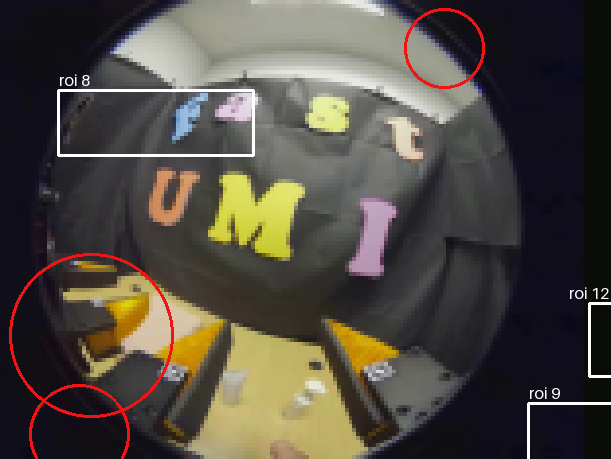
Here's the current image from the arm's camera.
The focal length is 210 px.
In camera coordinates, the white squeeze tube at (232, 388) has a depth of 0.290 m.
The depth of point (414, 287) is 0.749 m.
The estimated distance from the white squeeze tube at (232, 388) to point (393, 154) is 1.033 m.
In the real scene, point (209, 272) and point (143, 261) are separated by 0.436 m, point to point.
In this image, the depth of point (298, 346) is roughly 0.717 m.
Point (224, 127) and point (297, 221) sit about 0.608 m from each other.
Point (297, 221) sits 0.769 m from the camera.
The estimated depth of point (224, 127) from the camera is 0.815 m.
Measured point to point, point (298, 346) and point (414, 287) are 0.545 m apart.
